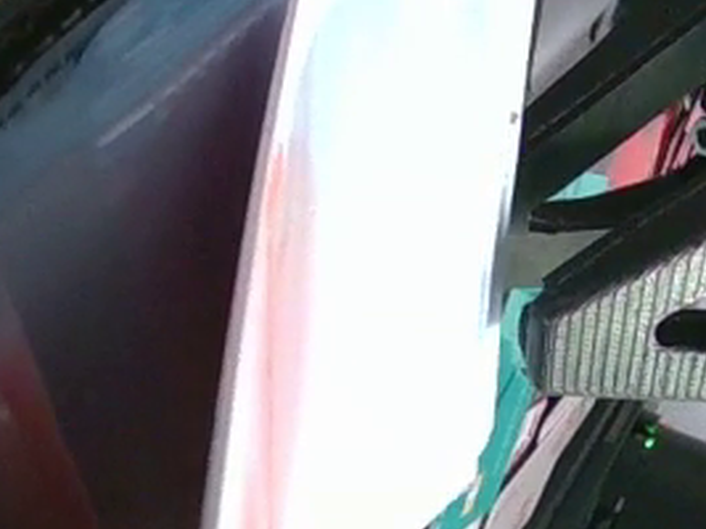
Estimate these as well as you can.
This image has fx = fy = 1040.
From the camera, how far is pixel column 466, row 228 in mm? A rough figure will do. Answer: 126 millimeters
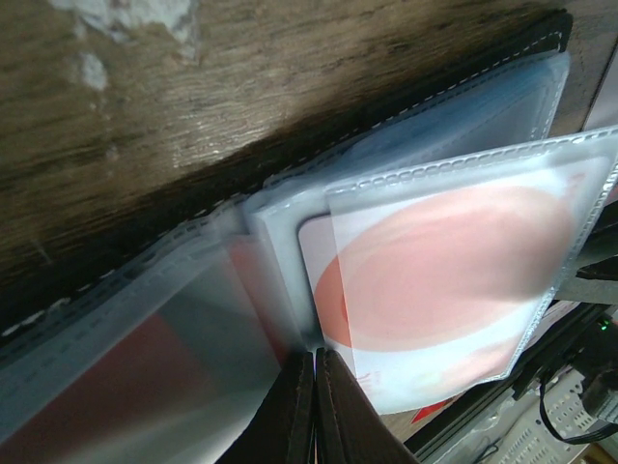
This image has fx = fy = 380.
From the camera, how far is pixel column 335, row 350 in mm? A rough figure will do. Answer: 90 millimeters
